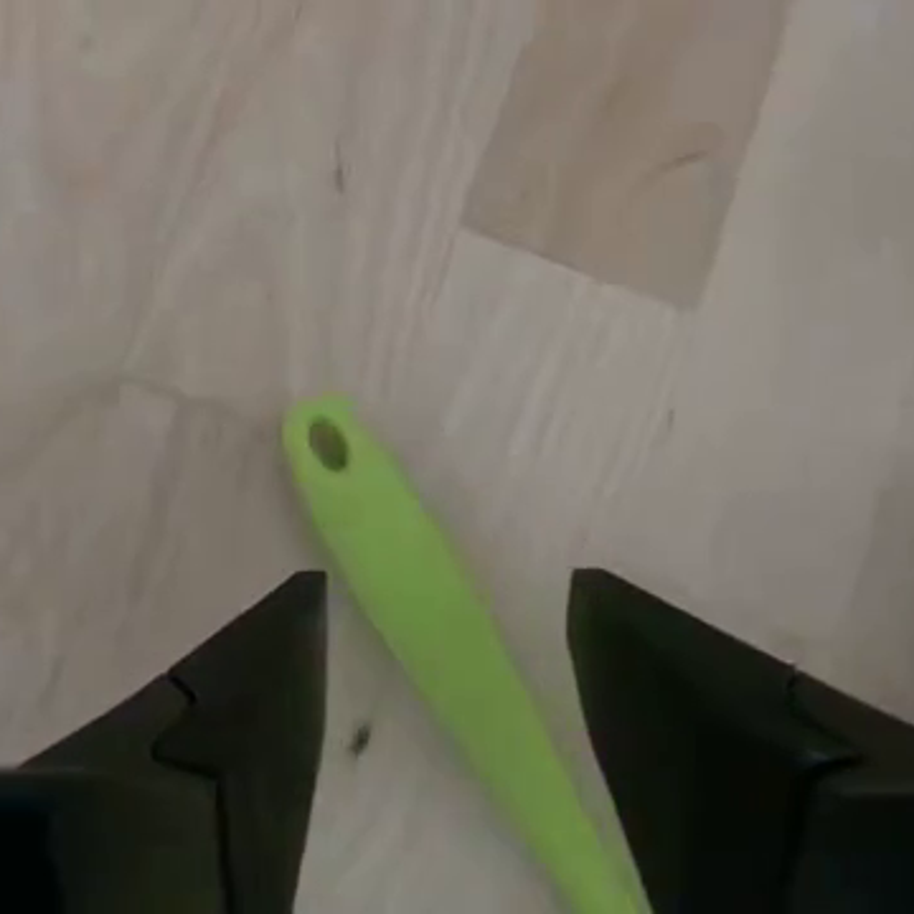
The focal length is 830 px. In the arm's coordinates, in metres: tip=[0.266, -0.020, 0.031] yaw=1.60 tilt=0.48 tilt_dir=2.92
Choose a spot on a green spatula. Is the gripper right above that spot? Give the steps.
Green spatula: at (382, 536)
Where the gripper would land: (401, 591)
Error right in the picture ≈ -0.004 m
Error up in the picture ≈ 0.009 m
Picture right, in the arm's axes = (cos(yaw), sin(yaw)) = (cos(1.60), sin(1.60)) = (-0.029, 1.000)
Picture up, in the arm's axes = (-sin(yaw), cos(yaw)) = (-1.000, -0.029)
Move = error right × picture right + error up × picture up = -0.004 × (-0.029, 1.000) + 0.009 × (-1.000, -0.029) = (-0.009, -0.004) m
Goal = tip + move = (0.266, -0.020) + (-0.009, -0.004) = (0.257, -0.024) m
Length of the move = √((-0.009)² + (-0.004)²) = 0.010 m
Lined up (within 0.02 m)? 0.010 < 0.02, so yes
